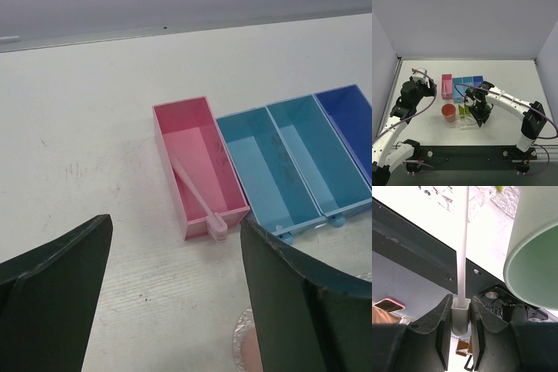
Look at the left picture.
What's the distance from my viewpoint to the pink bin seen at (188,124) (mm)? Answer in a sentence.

Looking through the camera, the pink bin seen at (188,124) is about 444 mm away.

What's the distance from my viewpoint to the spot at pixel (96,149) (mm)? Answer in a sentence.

Looking through the camera, the spot at pixel (96,149) is about 445 mm away.

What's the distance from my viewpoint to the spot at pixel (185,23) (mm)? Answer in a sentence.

Looking through the camera, the spot at pixel (185,23) is about 576 mm away.

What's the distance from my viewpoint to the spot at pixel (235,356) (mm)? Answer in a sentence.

Looking through the camera, the spot at pixel (235,356) is about 347 mm away.

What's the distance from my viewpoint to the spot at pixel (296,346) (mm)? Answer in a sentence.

Looking through the camera, the spot at pixel (296,346) is about 73 mm away.

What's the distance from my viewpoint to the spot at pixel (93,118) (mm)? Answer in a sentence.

Looking through the camera, the spot at pixel (93,118) is about 467 mm away.

